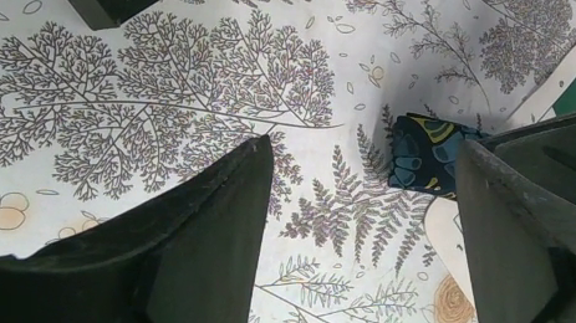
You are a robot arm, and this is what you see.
Input: How far laterally do the gripper fingers have to travel to be aligned with the fabric at pixel [26, 121] (millimetres)? Just the number. Positive means right.
Output: -133
Input: How much reach is still needed along the approach axis to get level with the fabric at pixel [26, 121] (millimetres)? Just the number.
Output: 41
